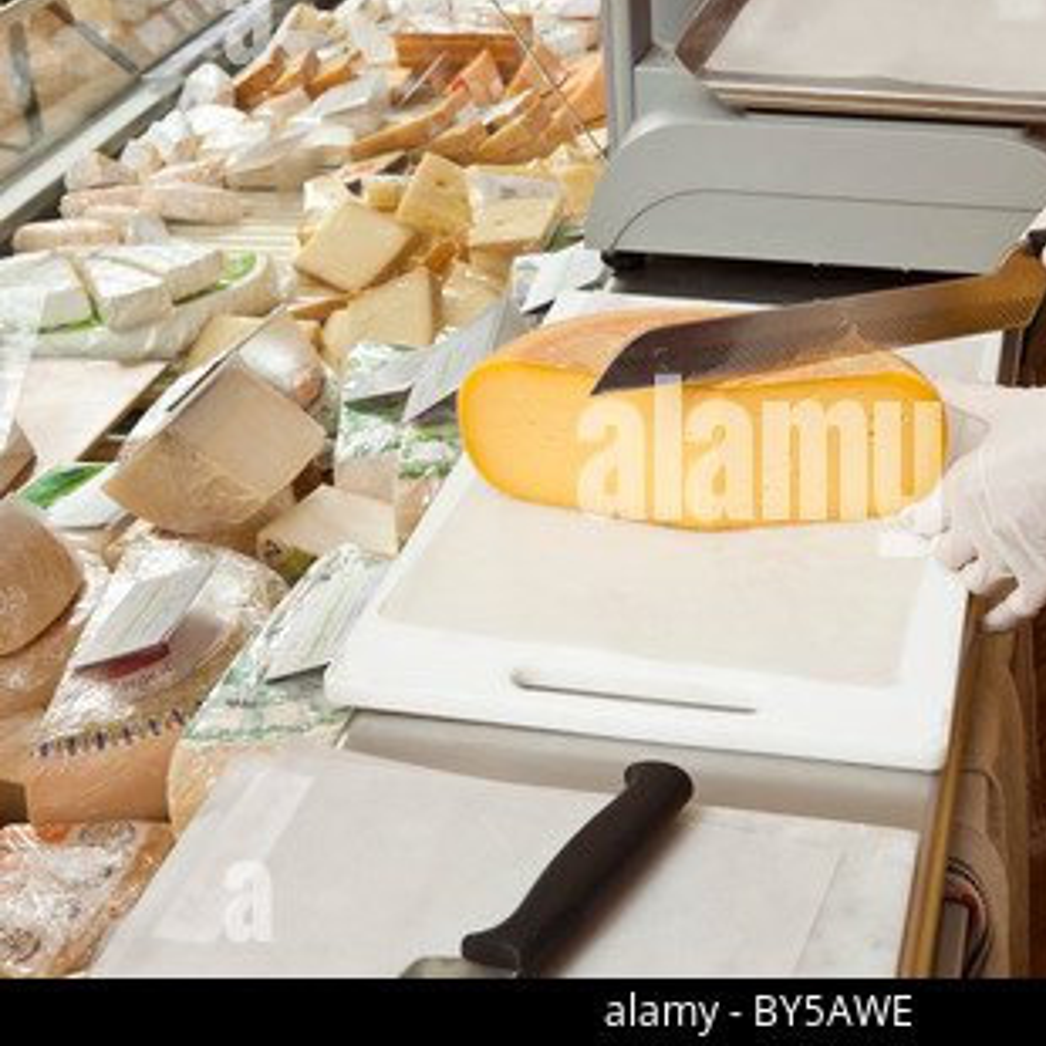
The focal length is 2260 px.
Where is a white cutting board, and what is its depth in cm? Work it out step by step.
Location: (477, 862)
Edge pixels: (160, 875), (909, 895)
Span in the image = √((909 - 160)² + (895 - 875)²) = 749 px
True span ≈ 37.3 cm
Distance from the camera = focal length · true span / span in the image = 2260 · 37.3 / 749 = 112.5 cm
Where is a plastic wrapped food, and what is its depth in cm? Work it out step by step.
Location: (143, 693)
Edge pixels: (42, 821), (234, 555)
Span in the image = √((234 - 42)² + (821 - 555)²) = 328 px
True span ≈ 19.9 cm
Distance from the camera = focal length · true span / span in the image = 2260 · 19.9 / 328 = 137.1 cm
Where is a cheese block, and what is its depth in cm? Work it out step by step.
Location: (700, 433)
Edge pixels: (460, 416), (943, 450)
Span in the image = √((943 - 460)² + (450 - 416)²) = 484 px
True span ≈ 29.2 cm
Distance from the camera = focal length · true span / span in the image = 2260 · 29.2 / 484 = 136.3 cm
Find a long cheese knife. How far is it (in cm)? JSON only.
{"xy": [848, 322], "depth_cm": 134.3}
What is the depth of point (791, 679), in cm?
125.1
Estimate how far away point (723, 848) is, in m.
1.15
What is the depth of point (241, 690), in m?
1.35
